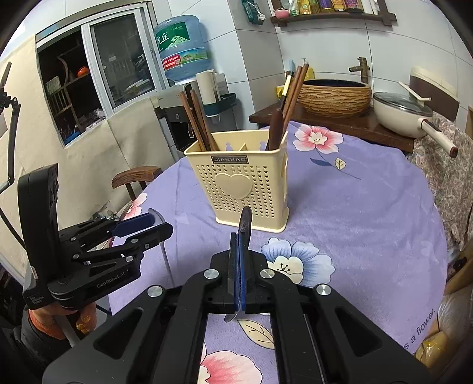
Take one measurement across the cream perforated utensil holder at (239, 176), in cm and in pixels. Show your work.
Real size ≈ 16.6 cm
Edges: (235, 131), (237, 225)
Apparent size = √((237 - 235)² + (225 - 131)²) = 94 px
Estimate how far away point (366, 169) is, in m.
0.349
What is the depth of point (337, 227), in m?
0.268
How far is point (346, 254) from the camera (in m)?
0.224
